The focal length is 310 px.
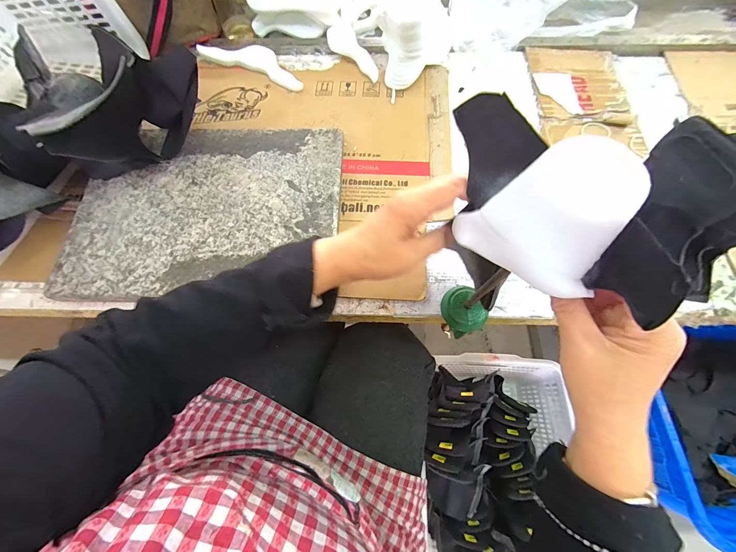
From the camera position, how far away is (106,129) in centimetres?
41.6

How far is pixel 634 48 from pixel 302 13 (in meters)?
0.665

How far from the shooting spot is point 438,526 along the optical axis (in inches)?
35.69

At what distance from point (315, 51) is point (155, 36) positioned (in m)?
0.302

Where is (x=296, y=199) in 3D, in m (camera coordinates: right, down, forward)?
(-0.108, -0.116, 0.477)

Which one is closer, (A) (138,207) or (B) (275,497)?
(B) (275,497)

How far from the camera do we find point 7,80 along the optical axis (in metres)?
0.630

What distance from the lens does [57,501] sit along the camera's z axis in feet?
0.593

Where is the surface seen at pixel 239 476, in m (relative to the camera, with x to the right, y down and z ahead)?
(-0.100, 0.156, 0.244)

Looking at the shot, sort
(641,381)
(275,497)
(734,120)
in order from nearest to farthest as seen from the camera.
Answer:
(641,381) < (275,497) < (734,120)

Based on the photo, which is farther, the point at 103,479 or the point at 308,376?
the point at 308,376

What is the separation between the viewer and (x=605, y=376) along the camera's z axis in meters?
0.218

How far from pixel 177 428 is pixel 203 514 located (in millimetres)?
311

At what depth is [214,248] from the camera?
1.470ft

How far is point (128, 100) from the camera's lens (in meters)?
0.430

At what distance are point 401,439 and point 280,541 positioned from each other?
26.6 cm

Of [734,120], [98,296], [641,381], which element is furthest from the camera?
[734,120]

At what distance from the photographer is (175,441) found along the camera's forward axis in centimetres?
43.0

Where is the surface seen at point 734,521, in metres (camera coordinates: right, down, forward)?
(0.800, 0.537, 0.688)

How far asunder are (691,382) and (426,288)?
1.158 meters

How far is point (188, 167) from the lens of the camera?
1.660 feet

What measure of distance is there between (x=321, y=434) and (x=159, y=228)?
0.382 m

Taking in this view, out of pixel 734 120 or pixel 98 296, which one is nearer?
pixel 98 296
